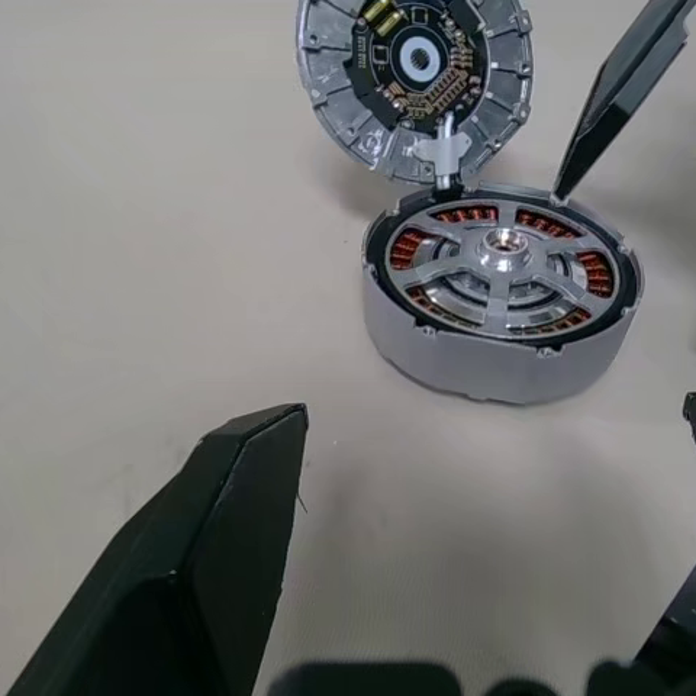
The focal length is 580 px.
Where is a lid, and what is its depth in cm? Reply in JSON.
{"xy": [653, 42], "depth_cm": 17.3}
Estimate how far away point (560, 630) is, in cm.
13.2
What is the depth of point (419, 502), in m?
0.148
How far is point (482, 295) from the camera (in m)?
0.173
